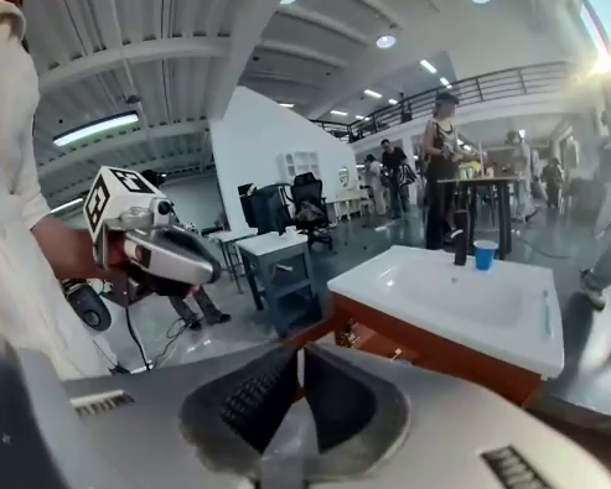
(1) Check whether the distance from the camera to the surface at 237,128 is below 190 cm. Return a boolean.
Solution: false
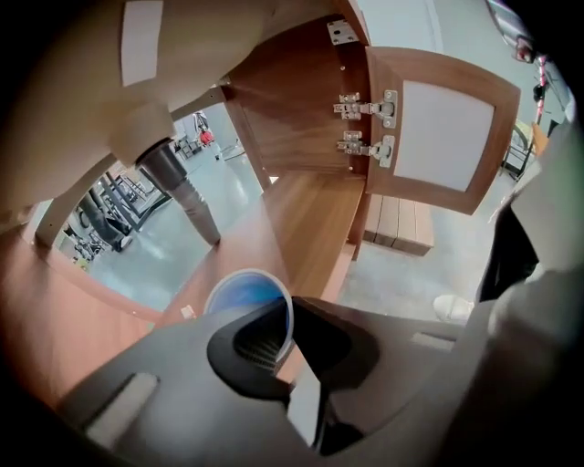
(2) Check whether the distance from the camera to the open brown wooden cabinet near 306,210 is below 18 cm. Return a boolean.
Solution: false
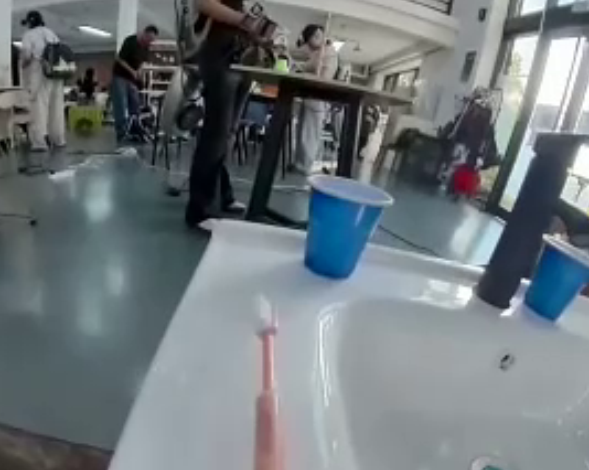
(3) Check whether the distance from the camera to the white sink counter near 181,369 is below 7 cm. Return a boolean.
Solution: false
